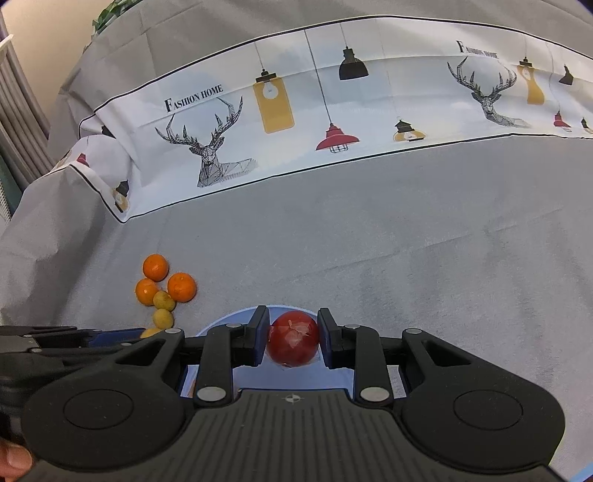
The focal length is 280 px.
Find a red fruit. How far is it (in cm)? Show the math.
Location: (294, 343)
Edge pixels: (289, 367), (297, 310)
Span in pixels = sqrt((297 - 289)^2 + (367 - 310)^2) = 58 px
True span ≈ 2.9 cm
Distance = focal length * true span / span in pixels = 280 * 2.9 / 58 = 14.0 cm
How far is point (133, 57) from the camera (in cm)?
42.1
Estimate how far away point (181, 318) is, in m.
0.318
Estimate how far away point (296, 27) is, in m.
0.404
